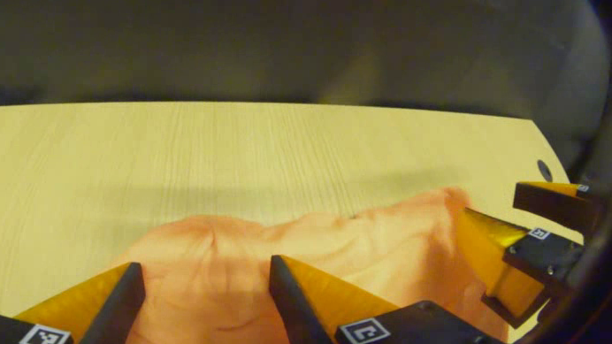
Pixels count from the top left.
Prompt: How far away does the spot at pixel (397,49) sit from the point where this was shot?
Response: 29 cm

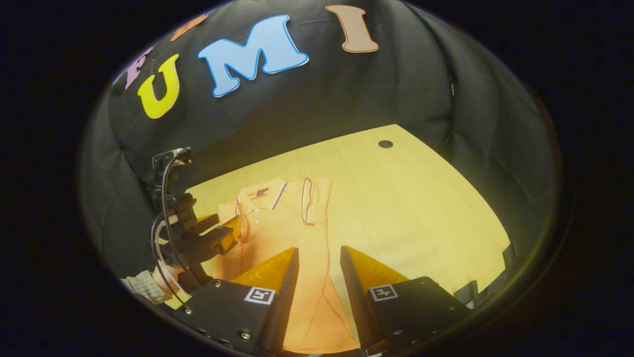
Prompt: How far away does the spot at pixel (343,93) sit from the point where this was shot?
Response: 50 cm

